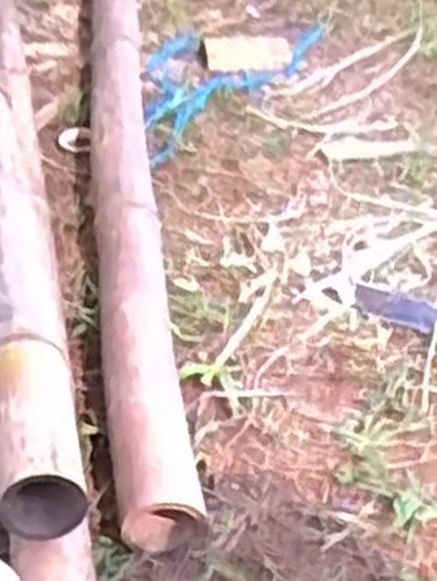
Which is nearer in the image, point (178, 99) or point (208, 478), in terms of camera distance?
point (208, 478)

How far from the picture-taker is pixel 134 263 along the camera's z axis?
3.523ft

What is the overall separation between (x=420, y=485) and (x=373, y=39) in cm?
106.3

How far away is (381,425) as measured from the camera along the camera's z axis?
3.169ft

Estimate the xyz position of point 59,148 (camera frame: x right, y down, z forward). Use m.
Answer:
(-0.209, -0.184, 1.449)

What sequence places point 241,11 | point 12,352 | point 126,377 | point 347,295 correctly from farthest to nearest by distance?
point 241,11 → point 347,295 → point 126,377 → point 12,352

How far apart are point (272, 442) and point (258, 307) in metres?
0.240

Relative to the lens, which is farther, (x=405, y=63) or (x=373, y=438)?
(x=405, y=63)

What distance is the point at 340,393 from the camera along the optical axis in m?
1.027

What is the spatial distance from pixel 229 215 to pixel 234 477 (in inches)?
18.83

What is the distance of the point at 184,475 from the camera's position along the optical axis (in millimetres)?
833

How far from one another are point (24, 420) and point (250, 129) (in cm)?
82.2

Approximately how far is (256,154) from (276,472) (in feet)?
2.081

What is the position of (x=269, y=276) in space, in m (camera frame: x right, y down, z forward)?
(0.060, -0.016, 1.202)

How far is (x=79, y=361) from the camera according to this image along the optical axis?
106.4 centimetres

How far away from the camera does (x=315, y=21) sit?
1.836m

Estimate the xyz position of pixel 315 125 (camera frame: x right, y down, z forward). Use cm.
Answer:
(14.1, -23.4, 151.8)

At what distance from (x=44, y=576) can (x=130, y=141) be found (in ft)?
2.241

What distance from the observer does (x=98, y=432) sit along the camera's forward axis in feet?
3.095

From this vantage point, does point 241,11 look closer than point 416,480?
No

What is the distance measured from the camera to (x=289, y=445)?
942mm

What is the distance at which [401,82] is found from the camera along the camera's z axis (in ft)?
5.456

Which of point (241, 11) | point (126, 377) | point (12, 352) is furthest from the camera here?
point (241, 11)
